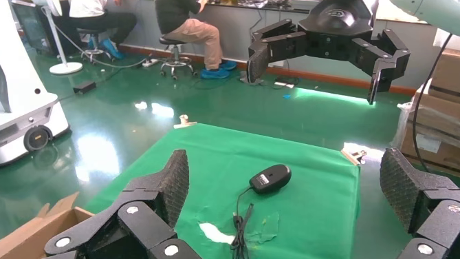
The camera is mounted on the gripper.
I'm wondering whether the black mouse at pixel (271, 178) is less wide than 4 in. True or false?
true
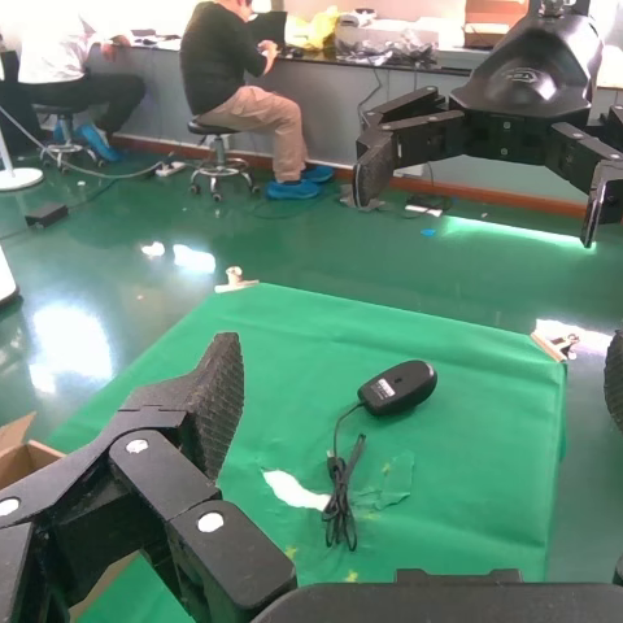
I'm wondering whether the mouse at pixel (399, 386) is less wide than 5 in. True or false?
true
